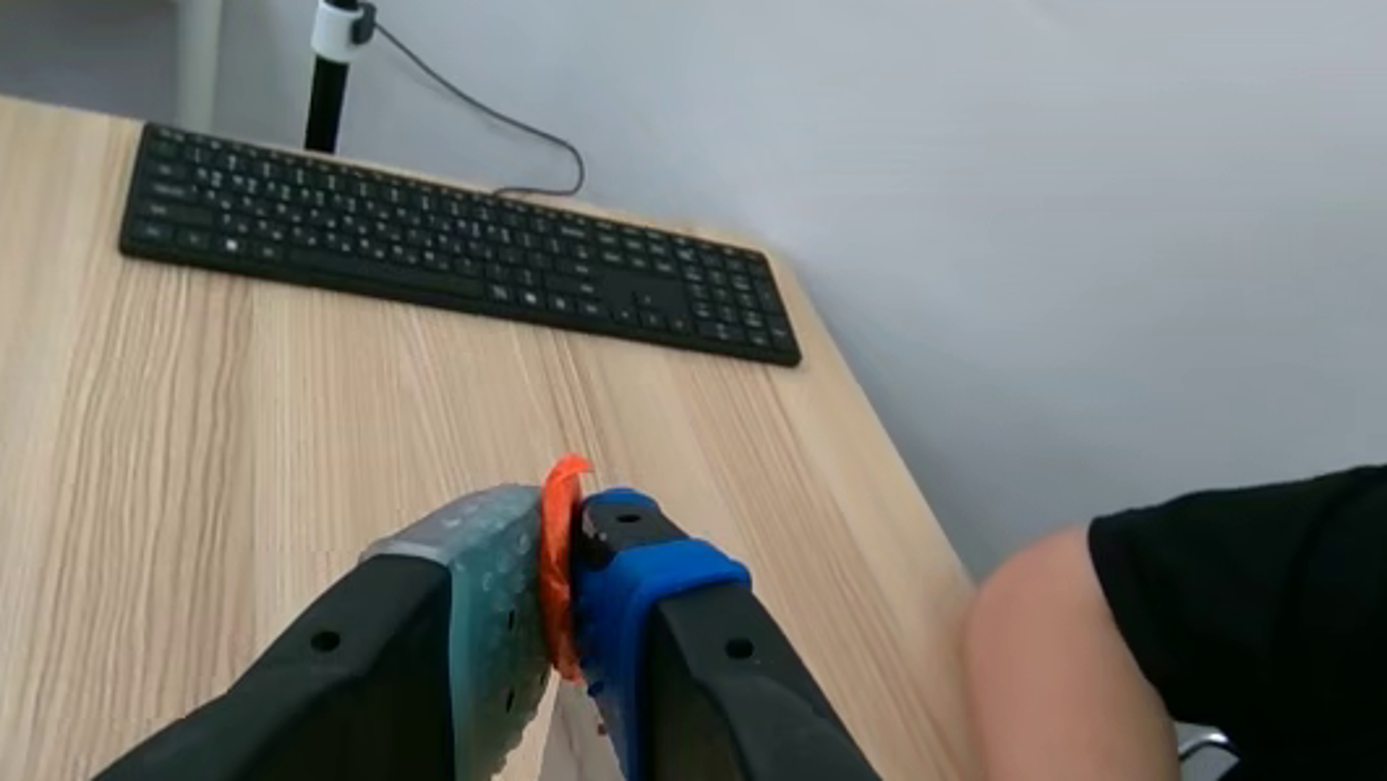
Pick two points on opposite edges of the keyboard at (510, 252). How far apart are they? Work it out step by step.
Real size ≈ 41.1 cm
Edges: (130, 189), (779, 297)
Apparent size = √((779 − 130)² + (297 − 189)²) = 658 px
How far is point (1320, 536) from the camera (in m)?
0.44
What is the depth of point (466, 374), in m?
0.57
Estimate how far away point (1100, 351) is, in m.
0.73
